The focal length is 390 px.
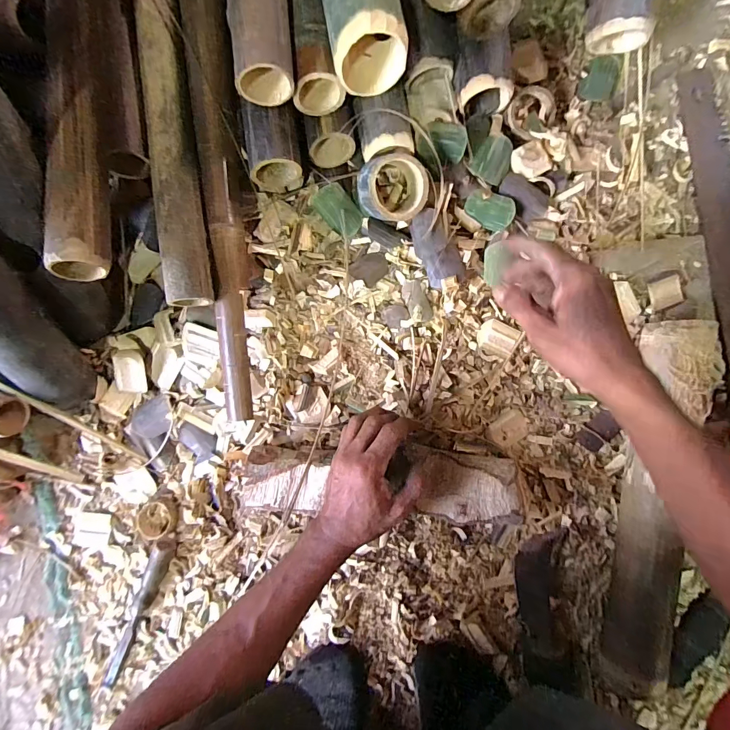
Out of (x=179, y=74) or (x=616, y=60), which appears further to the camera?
(x=616, y=60)

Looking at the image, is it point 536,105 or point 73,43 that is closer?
point 73,43

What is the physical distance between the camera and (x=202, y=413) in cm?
51.5

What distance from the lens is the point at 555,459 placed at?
485 mm

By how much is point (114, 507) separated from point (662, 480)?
634 millimetres

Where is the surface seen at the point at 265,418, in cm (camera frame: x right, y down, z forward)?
(-12.9, 6.9, 50.4)

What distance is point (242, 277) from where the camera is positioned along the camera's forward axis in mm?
464

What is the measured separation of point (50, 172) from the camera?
354mm

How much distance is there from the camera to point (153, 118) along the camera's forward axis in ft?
1.337

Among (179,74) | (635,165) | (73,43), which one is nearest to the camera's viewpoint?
(73,43)

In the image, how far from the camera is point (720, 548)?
0.973 ft

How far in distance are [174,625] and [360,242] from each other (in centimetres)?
56.0

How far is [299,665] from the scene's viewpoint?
492 mm

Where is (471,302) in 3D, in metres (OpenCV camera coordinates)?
(0.134, -0.079, 0.488)

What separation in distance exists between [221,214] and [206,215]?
1.8 centimetres

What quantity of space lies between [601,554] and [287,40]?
658mm

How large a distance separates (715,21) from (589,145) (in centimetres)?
19.9

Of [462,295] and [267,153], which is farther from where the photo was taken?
[462,295]

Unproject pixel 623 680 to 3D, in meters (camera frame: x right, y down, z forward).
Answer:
(0.276, 0.337, 0.416)

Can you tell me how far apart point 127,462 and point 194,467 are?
0.321ft

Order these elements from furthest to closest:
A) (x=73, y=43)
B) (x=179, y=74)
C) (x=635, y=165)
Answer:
1. (x=635, y=165)
2. (x=179, y=74)
3. (x=73, y=43)

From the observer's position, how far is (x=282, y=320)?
503 mm

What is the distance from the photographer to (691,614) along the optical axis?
1.454 ft
